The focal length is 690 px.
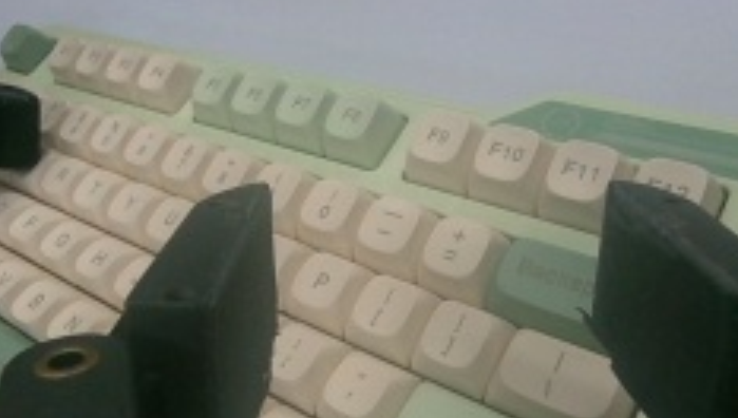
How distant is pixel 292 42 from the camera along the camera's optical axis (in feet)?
0.967

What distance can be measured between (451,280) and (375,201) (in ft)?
0.112

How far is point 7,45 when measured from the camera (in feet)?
0.952

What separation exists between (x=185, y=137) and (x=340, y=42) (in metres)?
0.095

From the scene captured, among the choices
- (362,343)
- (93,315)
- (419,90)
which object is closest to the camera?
(362,343)

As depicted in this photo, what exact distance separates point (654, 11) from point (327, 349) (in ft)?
0.551

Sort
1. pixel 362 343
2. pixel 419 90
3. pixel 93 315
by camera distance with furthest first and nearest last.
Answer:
pixel 419 90 > pixel 93 315 > pixel 362 343

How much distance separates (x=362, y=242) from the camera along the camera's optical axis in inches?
6.53

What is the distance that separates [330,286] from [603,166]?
0.068 meters

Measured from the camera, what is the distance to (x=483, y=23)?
26.2 centimetres

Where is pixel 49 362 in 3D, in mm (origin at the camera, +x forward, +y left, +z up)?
(69, 32, -15)

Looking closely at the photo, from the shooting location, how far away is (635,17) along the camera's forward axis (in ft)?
0.779

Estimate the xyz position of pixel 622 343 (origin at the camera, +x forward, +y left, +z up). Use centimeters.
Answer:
(9.6, -3.6, -1.9)

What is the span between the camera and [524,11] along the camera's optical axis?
0.259 m

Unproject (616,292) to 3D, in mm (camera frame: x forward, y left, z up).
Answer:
(97, -35, -12)

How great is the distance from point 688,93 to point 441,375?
12.7cm

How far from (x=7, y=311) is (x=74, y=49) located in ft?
0.374

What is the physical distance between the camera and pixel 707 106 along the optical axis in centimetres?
20.3

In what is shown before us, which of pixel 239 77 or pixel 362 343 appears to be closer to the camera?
pixel 362 343

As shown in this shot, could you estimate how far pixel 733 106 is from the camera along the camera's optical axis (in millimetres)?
199

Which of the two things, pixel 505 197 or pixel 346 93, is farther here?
pixel 346 93

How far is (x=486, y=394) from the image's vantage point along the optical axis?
0.138 metres

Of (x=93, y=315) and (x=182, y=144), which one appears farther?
(x=182, y=144)
